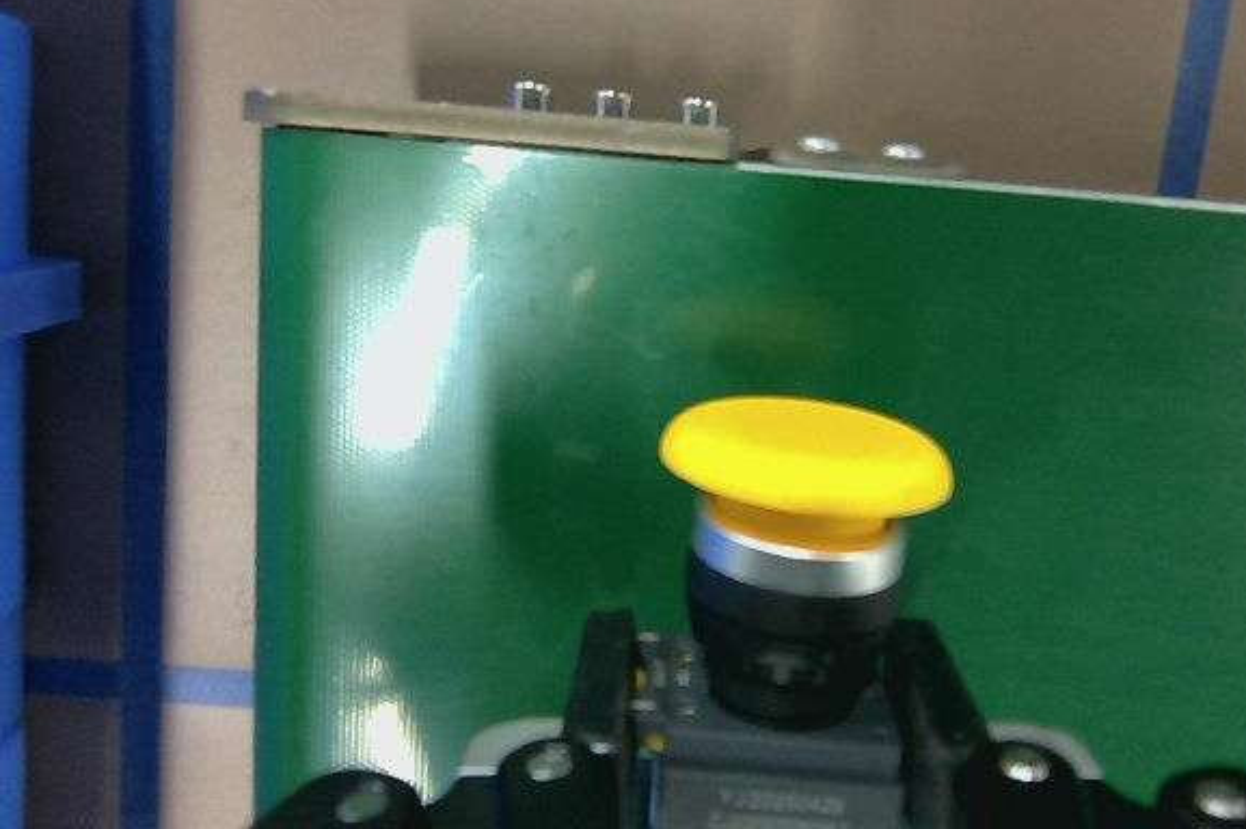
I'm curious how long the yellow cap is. 4.0 cm
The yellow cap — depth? 13.3 cm
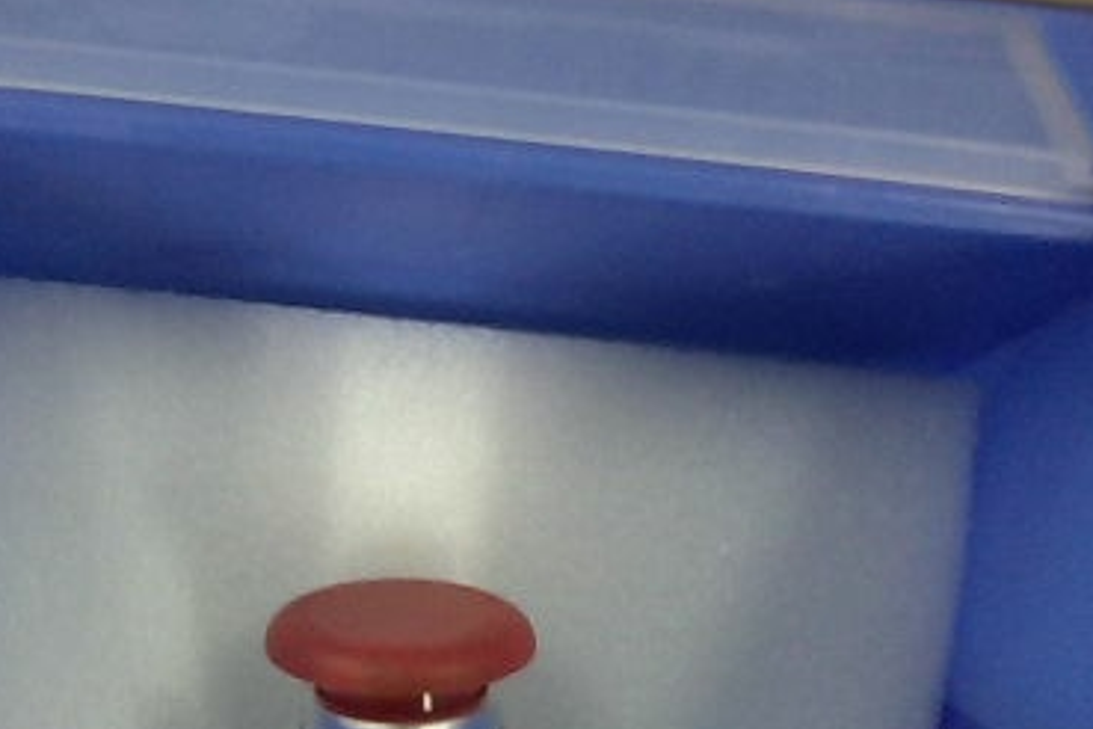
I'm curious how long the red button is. 3.8 cm
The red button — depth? 18.7 cm
